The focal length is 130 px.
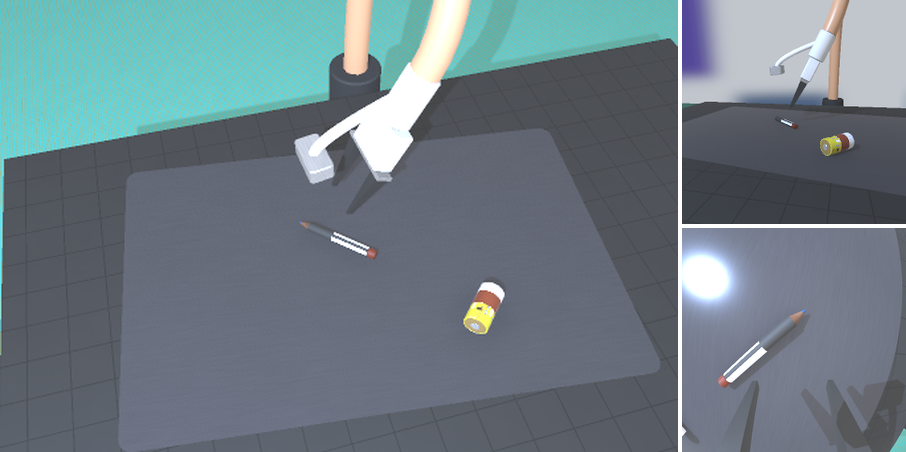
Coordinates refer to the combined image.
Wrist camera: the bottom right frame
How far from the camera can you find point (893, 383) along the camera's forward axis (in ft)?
0.50

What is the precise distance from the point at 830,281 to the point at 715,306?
0.13 m

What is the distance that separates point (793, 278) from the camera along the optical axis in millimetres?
133

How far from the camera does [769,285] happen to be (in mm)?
133

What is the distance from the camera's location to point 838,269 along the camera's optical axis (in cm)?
13.5

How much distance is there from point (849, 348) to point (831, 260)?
106mm

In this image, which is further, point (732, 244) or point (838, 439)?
point (732, 244)

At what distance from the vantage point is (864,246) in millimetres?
134

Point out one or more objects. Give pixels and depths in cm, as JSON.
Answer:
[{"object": "marker", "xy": [760, 348], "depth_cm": 12.4}]

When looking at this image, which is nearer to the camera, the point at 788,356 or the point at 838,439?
the point at 838,439

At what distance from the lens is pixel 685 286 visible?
125 millimetres

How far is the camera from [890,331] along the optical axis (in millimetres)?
144

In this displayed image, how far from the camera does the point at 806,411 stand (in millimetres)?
146

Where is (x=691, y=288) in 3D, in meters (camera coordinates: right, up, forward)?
(-0.134, 0.067, 0.127)

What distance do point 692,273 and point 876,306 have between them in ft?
0.80

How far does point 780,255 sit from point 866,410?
0.766ft

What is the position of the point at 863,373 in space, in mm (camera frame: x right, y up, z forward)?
(87, -41, 146)
